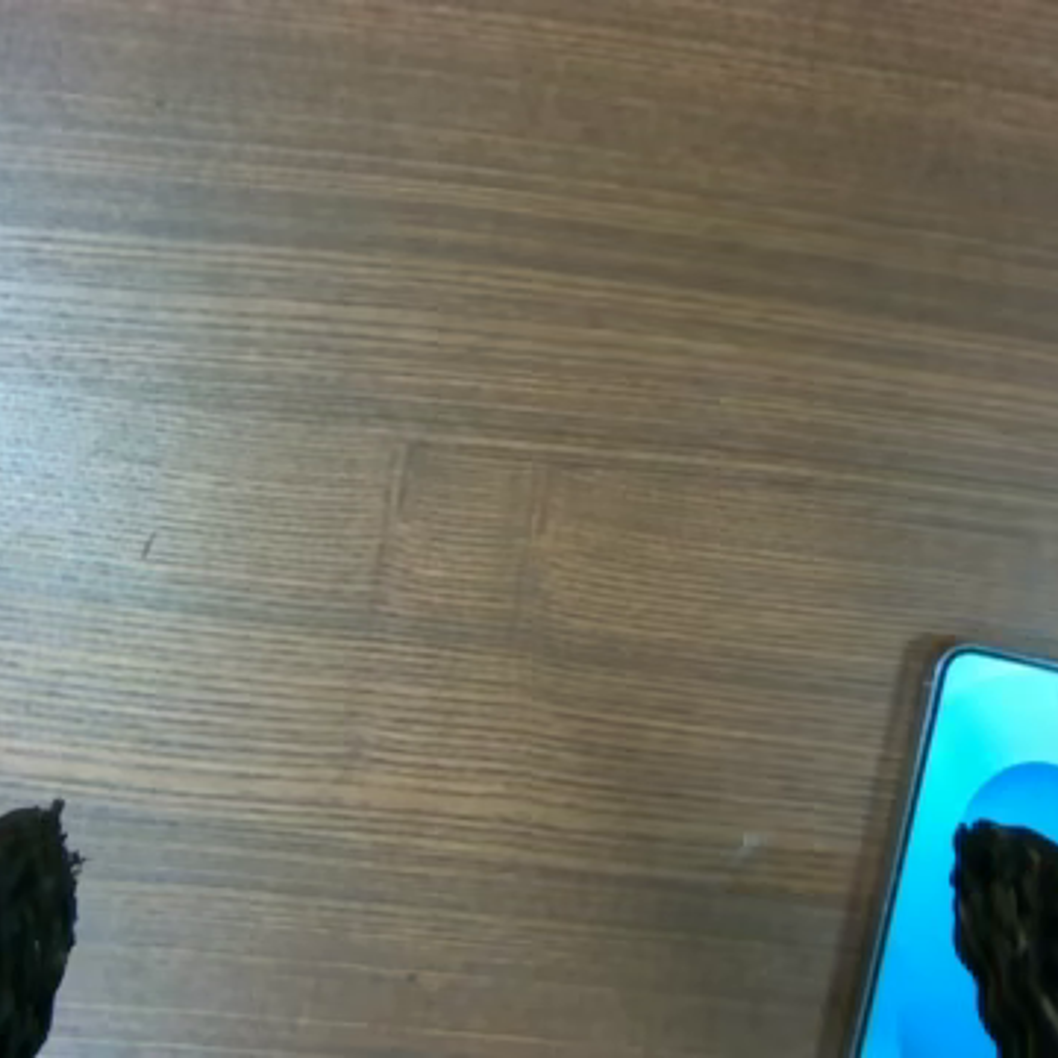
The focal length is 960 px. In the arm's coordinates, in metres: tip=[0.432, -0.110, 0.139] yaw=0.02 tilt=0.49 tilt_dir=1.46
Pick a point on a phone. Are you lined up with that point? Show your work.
Phone: at (1050, 747)
Where the gripper would land: (489, 682)
Offset right in the image ≈ 0.147 m
Offset up in the image ≈ -0.016 m
Image right, in the arm's axes = (cos(yaw), sin(yaw)) = (cos(0.02), sin(0.02)) = (1.000, 0.020)
Image up, in the arm's axes = (-sin(yaw), cos(yaw)) = (-0.020, 1.000)
Move = offset right · image right + offset up · image up = 0.147 · (1.000, 0.020) + (-0.016) · (-0.020, 1.000) = (0.147, -0.013) m
Target = tip + move = (0.432, -0.110) + (0.147, -0.013) = (0.579, -0.123) m
Distance to move = √(0.147² + (-0.013)²) = 0.148 m
Lined up (within 0.02 m)? 0.148 ≥ 0.02, so no
